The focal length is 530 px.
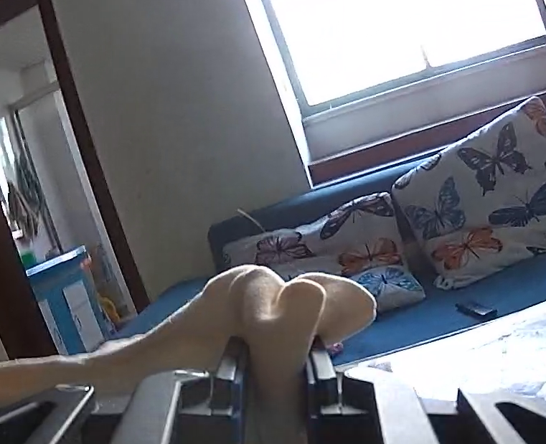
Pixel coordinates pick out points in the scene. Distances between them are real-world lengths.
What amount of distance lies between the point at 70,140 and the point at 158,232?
2.584 m

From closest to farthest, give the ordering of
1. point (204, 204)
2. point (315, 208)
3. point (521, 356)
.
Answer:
point (521, 356), point (315, 208), point (204, 204)

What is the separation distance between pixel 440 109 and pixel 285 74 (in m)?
0.768

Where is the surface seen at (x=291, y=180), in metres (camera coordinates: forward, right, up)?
(2.021, 0.071, 0.158)

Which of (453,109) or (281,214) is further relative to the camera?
(453,109)

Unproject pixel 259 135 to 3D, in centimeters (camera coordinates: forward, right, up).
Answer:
(201.7, -5.2, 33.1)

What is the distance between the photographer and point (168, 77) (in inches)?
79.81

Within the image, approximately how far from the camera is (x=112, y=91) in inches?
81.31

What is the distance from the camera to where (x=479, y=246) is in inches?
62.51

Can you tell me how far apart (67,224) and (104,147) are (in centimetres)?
245.5

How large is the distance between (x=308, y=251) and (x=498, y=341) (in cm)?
132.9

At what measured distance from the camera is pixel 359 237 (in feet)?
5.716

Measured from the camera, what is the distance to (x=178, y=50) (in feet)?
6.574

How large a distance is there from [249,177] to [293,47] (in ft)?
3.224

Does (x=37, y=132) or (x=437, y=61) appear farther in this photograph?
(x=37, y=132)

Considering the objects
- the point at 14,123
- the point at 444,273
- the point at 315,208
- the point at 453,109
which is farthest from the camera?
the point at 14,123

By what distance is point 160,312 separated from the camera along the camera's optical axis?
62.43 inches

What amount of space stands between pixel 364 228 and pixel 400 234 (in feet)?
0.399

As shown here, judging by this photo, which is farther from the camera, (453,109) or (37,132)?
(37,132)

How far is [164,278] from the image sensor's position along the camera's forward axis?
2.137 metres

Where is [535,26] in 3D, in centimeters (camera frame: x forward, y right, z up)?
(243.8, 138.9, 103.0)

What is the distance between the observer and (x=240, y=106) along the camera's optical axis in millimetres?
2011

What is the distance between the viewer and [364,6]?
8.410 ft
